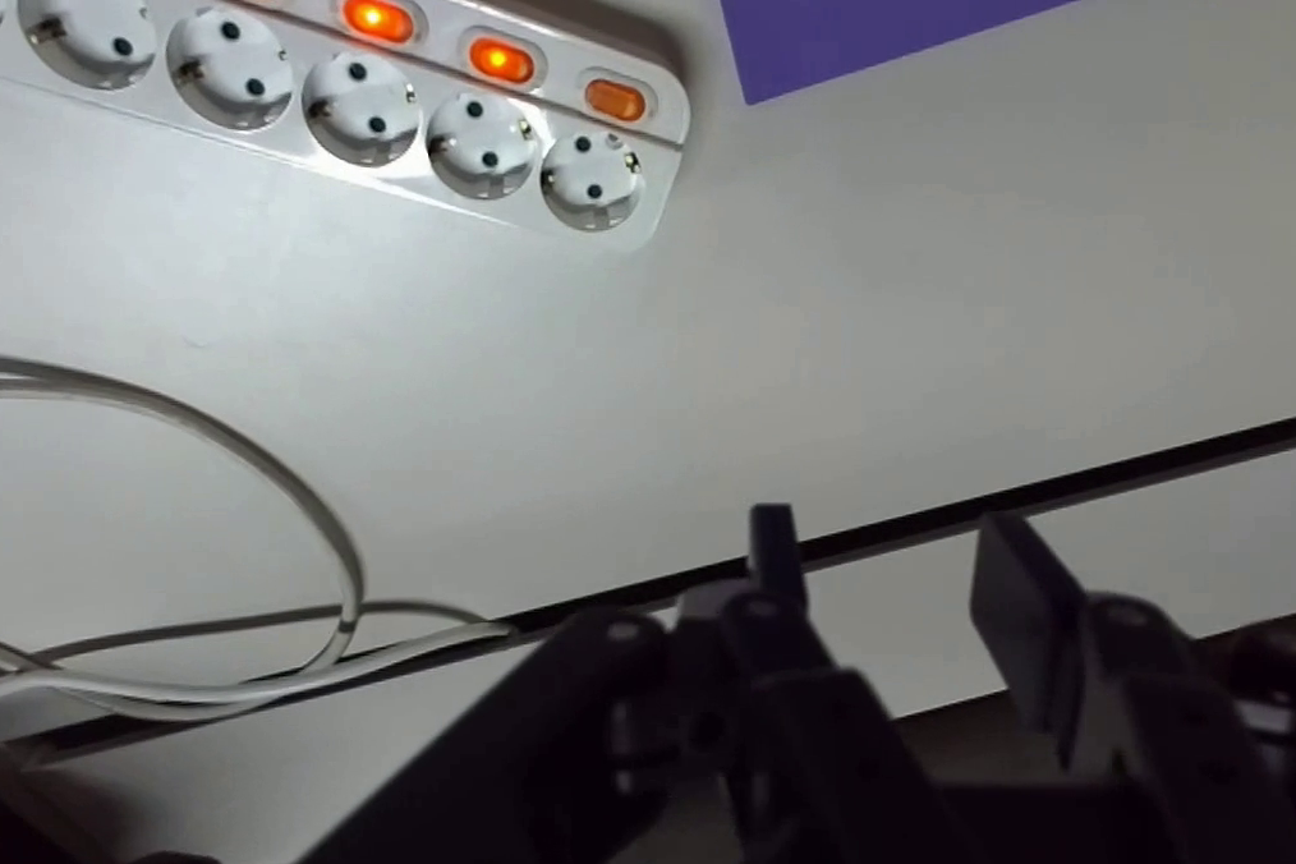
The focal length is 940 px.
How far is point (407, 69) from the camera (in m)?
0.332
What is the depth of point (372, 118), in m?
0.342
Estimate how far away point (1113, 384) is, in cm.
51.0
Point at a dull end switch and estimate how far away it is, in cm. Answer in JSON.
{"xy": [612, 100], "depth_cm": 34.7}
